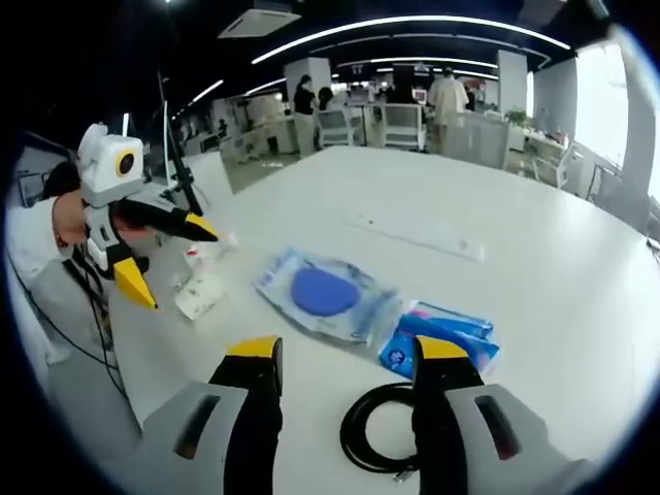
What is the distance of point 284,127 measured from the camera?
12.277 feet

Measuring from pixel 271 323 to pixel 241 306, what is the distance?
0.067 metres

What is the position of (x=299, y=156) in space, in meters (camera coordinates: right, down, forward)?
(-0.783, -1.564, 3.779)

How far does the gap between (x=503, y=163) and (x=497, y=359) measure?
133.0cm

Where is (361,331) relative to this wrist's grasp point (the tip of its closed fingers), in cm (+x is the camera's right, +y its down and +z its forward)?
(1.1, 5.0, 11.0)

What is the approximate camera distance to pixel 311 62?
392.6 cm

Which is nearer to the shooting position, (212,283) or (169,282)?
(212,283)

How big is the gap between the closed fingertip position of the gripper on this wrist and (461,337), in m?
0.159

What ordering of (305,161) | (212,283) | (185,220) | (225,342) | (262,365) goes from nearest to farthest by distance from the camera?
1. (262,365)
2. (185,220)
3. (225,342)
4. (212,283)
5. (305,161)

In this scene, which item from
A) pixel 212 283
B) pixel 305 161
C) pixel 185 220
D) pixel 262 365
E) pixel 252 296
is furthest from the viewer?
pixel 305 161

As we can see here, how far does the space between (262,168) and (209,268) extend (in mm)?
3516

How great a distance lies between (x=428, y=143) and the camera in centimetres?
249.1

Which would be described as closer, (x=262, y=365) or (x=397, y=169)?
(x=262, y=365)

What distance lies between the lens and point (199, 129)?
12.438 ft

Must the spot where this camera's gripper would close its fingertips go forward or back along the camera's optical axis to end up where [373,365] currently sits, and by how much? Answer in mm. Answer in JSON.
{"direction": "forward", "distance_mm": 96}

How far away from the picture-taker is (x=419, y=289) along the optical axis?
1.007 feet

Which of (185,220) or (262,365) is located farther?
(185,220)

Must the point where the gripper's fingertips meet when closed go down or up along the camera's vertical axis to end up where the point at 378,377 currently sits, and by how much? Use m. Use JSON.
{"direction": "down", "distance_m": 0.101}

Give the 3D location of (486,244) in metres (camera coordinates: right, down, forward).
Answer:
(0.282, 0.008, 0.361)

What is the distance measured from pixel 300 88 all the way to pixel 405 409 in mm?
3799

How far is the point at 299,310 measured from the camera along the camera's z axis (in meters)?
0.289

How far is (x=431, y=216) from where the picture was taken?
1.504 feet

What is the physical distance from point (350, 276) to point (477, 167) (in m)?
0.727

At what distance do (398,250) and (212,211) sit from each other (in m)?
0.580

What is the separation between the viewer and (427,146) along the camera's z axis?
8.114 feet

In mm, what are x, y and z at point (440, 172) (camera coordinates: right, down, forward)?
(335, -230, 662)

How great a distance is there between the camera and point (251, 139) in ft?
13.423
